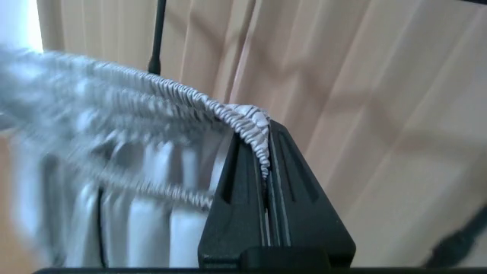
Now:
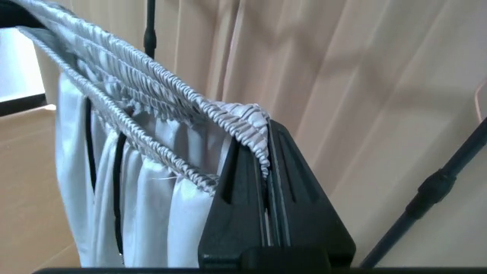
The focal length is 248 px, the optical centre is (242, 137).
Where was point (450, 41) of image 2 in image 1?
[461, 87]
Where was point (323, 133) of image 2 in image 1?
[326, 171]
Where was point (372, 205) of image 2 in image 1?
[376, 251]
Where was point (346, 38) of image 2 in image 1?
[352, 77]
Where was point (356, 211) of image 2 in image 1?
[359, 256]
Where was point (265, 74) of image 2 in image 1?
[268, 106]
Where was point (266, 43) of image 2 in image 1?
[271, 76]
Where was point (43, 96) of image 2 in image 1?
hidden
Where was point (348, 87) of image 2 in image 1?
[353, 125]
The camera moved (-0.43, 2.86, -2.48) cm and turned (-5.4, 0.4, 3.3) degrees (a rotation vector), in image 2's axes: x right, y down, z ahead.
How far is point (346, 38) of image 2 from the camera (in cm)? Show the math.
In image 1: (352, 77)
Lens distortion: small
With the camera's turn undone = (352, 77) rotated by (5.4, -0.4, -3.3) degrees = (349, 45)
Shift in y = 45 − 38 = 7 px, too small to triangulate
Estimated depth ≈ 60.3 cm
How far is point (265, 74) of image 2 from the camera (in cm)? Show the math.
In image 1: (268, 106)
Lens distortion: small
With the camera's turn undone = (268, 106) rotated by (5.4, -0.4, -3.3) degrees = (264, 81)
Shift in y = 81 − 74 = 7 px, too small to triangulate
Estimated depth ≈ 75.7 cm
